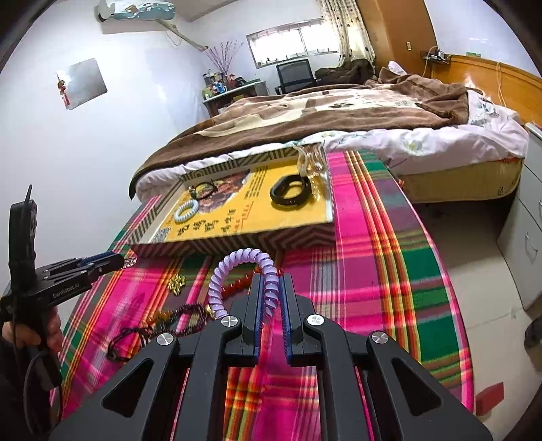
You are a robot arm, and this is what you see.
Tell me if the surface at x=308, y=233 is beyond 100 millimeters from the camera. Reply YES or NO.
YES
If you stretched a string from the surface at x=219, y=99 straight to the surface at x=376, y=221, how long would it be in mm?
2816 millimeters
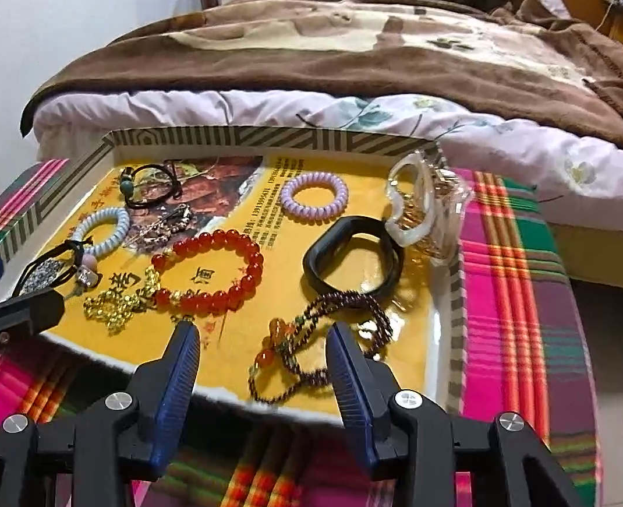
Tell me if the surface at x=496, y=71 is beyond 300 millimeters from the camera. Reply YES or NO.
YES
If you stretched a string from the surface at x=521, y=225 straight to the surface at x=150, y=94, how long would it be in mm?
644 millimeters
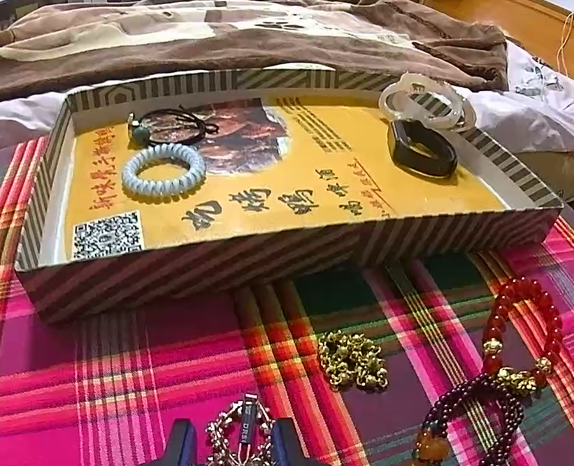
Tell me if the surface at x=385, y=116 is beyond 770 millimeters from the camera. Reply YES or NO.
NO
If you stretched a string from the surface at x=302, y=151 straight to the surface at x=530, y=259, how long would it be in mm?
177 millimeters
